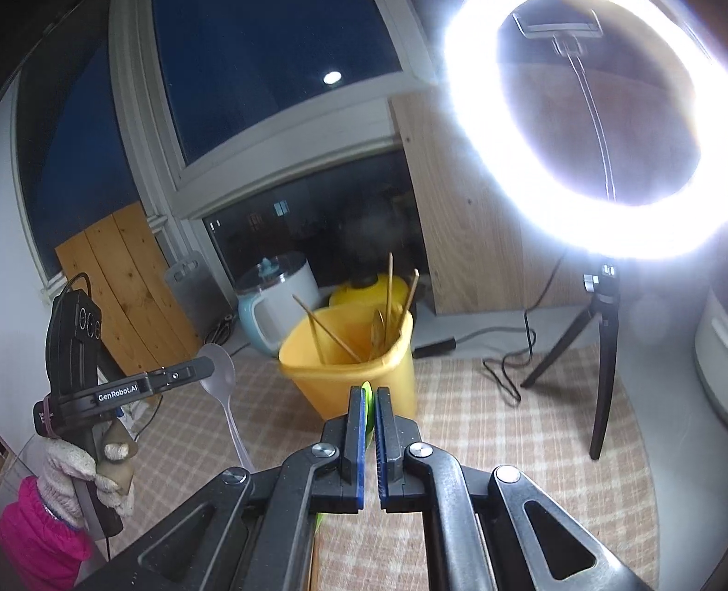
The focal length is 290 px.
<question>Which is at less depth: the point at column 491, row 417 or the point at column 173, row 160?</question>
<answer>the point at column 491, row 417</answer>
<question>How far is the point at column 475, row 116 from where the picture was taken?</question>
<answer>14.7 inches</answer>
<question>Where in the image can you see the yellow utensil cup? If something is missing from the image, reply 'unknown'.</question>
<answer>column 357, row 367</answer>
